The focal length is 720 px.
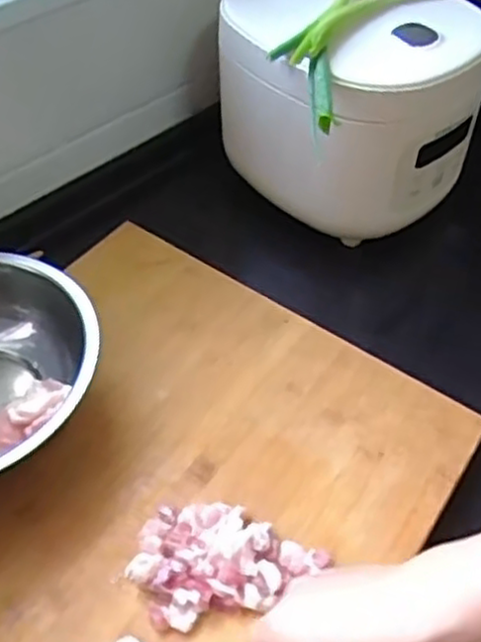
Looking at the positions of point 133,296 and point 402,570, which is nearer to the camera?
point 402,570

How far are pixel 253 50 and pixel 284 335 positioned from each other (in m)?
0.245

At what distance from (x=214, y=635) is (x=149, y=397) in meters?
0.183

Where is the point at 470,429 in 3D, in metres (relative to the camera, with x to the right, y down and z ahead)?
(0.179, 0.083, 0.563)

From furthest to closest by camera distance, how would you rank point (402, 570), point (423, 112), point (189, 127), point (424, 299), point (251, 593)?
point (424, 299) → point (189, 127) → point (423, 112) → point (251, 593) → point (402, 570)

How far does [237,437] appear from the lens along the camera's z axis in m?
0.560

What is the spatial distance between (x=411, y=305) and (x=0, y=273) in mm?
628

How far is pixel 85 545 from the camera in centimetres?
50.9

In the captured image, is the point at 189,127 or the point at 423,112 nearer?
the point at 423,112

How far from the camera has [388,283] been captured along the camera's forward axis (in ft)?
3.302

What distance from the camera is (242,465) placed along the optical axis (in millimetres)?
548

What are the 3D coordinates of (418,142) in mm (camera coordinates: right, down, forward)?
(151, -152, 595)

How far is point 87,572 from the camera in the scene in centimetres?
49.8

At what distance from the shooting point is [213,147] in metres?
0.818

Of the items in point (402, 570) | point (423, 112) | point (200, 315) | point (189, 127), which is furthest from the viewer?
point (189, 127)

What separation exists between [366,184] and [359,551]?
0.306 metres

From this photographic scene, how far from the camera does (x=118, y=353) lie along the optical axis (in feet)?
2.003

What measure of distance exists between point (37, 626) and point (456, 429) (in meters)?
0.324

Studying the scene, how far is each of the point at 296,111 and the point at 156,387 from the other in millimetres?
259

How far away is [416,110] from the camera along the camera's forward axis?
1.856ft

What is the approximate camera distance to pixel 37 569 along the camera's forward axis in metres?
0.499

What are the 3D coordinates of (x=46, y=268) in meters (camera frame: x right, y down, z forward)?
(-0.155, -0.043, 0.581)

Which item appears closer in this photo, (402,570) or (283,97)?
(402,570)
